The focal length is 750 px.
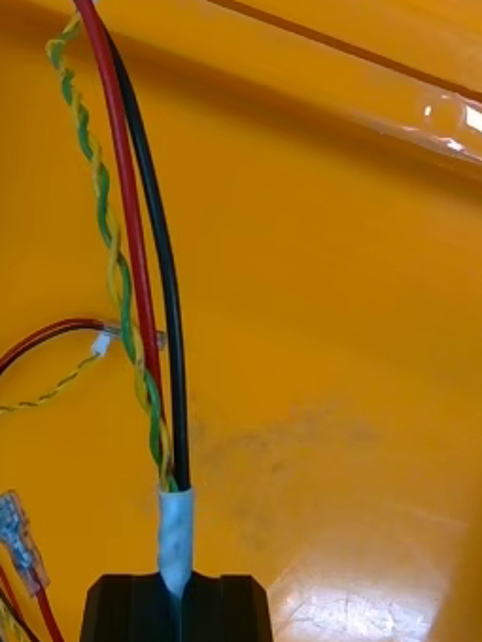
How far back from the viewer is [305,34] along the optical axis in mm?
190

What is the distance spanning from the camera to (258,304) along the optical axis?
0.281m

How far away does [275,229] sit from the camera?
0.272 m

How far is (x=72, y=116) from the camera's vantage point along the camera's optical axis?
0.818 ft

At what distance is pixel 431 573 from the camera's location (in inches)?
13.07

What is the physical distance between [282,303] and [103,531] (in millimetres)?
119

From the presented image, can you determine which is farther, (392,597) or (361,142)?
(392,597)

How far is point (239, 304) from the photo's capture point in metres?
0.280

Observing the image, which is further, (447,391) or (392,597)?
(392,597)

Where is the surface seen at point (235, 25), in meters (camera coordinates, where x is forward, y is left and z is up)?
(0.186, 0.001, 0.076)

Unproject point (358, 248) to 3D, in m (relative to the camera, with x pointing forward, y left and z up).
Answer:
(0.278, -0.043, 0.027)

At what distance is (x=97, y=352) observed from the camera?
0.271 m

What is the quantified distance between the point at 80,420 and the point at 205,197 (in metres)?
0.099

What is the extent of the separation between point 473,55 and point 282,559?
0.704 feet

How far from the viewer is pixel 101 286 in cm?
27.2

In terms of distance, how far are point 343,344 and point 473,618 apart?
0.142 m

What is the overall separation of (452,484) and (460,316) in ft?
0.237

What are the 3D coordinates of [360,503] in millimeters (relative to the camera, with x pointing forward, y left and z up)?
(316, -47, -73)

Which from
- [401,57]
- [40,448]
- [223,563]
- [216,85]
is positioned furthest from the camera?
[223,563]

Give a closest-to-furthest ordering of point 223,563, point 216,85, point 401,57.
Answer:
point 401,57
point 216,85
point 223,563

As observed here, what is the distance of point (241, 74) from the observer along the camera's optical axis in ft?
0.628

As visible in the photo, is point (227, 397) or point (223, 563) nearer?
point (227, 397)

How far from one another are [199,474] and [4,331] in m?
0.095
